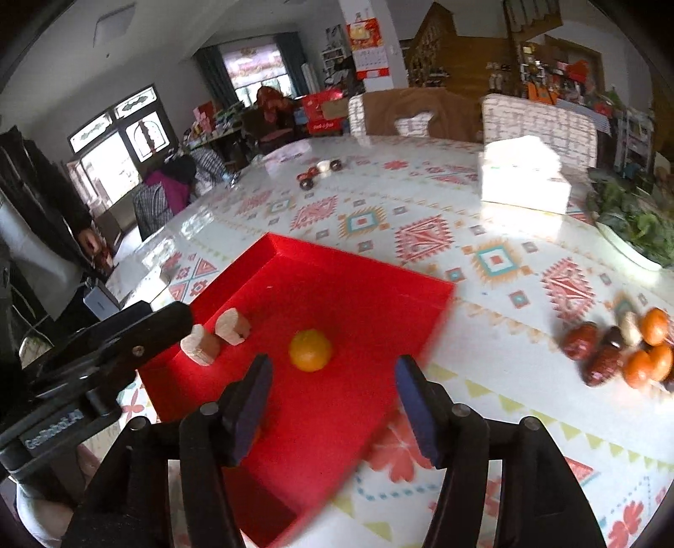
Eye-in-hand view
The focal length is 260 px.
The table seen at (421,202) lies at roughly 14 inches from the camera.
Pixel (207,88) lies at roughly 144 inches from the camera.
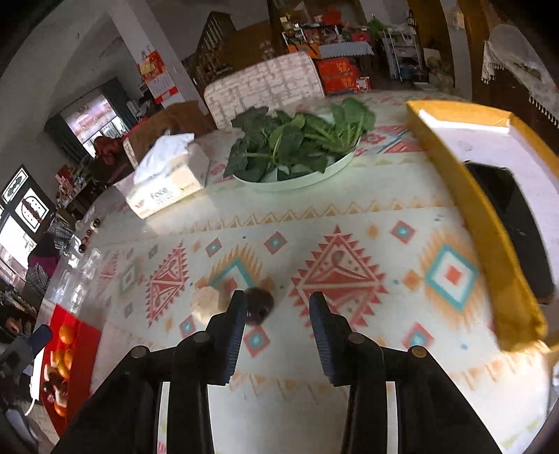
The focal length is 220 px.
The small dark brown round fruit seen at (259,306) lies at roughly 6 inches from the camera.
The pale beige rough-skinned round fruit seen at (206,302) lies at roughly 6 inches from the camera.
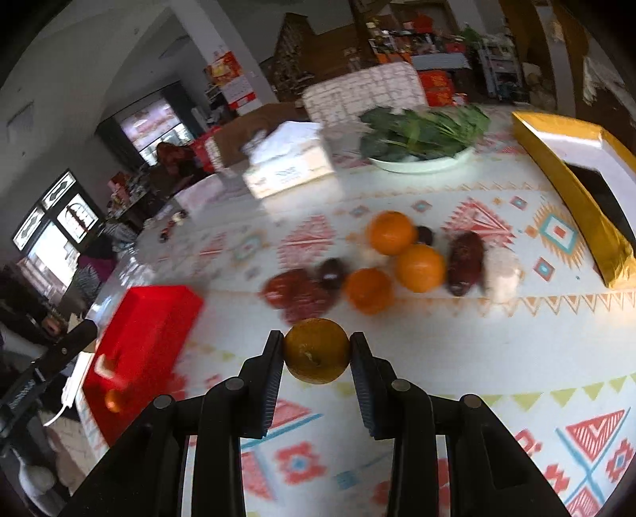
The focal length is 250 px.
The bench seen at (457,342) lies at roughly 5 inches from the camera.
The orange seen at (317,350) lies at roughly 4 inches from the camera.
